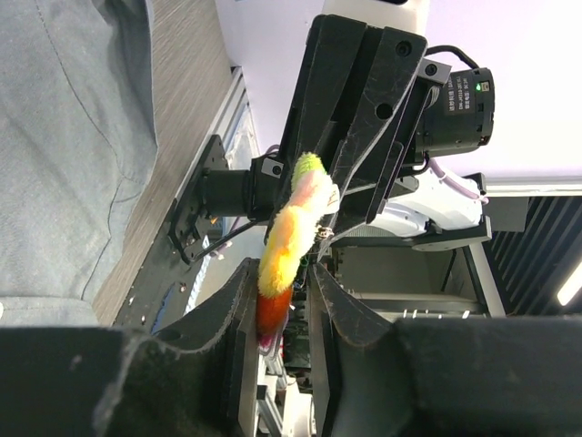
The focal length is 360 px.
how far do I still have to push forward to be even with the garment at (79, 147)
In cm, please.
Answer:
12.4 cm
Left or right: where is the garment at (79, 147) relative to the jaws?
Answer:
left
